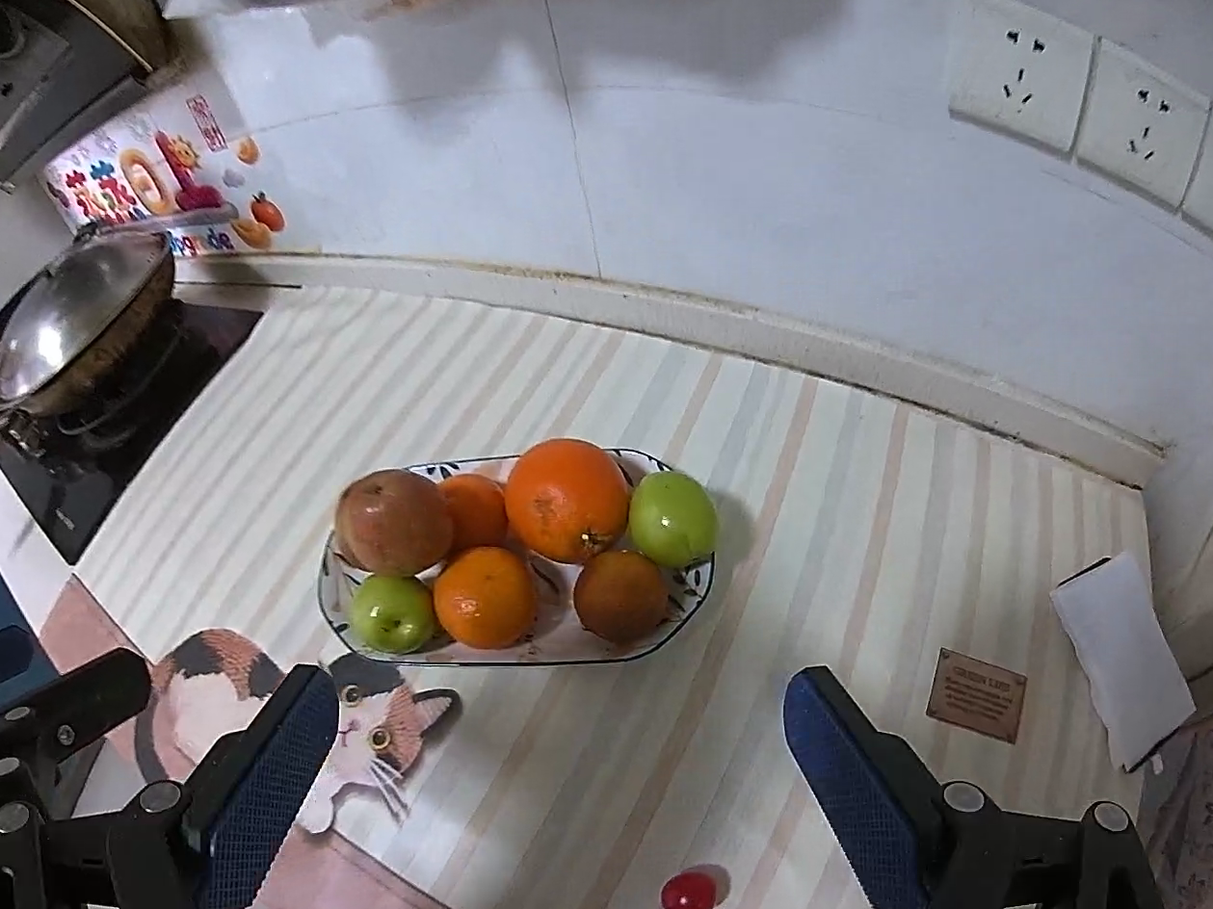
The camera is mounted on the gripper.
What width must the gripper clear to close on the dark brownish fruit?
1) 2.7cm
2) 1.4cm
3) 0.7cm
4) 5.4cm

4) 5.4cm

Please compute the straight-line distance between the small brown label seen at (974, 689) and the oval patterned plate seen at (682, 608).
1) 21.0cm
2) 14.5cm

1) 21.0cm

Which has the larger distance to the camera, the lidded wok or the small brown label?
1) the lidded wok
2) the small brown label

1) the lidded wok

